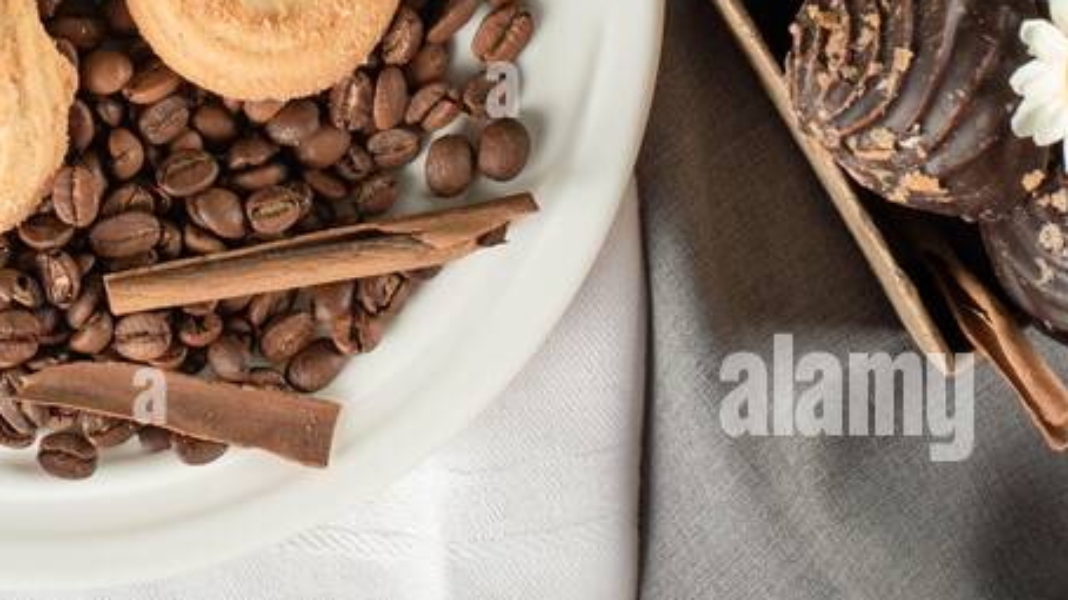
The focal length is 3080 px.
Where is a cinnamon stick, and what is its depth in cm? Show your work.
Pixel: (323, 257)
Opposite edges: (111, 297), (532, 210)
Size in the image = sqrt((532 - 111)^2 + (297 - 210)^2) = 430 px
True size: about 7.9 cm
Distance from the camera = focal length * true size / size in the image = 3080 * 7.9 / 430 = 56.6 cm
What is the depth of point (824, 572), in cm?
60.1
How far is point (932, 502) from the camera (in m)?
0.607
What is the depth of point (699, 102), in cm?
60.3
